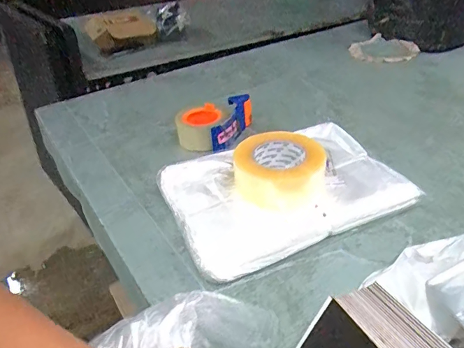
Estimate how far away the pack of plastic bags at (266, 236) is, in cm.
60.3
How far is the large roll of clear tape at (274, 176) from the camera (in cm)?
58.6
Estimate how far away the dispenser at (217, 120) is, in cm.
77.8
